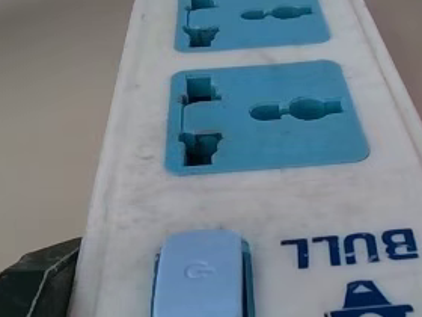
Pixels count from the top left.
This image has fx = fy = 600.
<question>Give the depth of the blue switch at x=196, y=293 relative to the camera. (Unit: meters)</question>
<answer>0.068 meters</answer>
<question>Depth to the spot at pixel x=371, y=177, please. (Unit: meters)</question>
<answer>0.086 meters</answer>
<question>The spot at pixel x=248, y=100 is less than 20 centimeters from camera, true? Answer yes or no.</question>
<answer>Yes</answer>
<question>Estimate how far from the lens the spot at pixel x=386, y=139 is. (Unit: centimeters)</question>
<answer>9.3 centimeters</answer>
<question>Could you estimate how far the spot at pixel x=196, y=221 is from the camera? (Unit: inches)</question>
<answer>3.2 inches</answer>
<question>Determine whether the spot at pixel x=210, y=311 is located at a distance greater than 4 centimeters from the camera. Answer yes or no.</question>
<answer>Yes</answer>
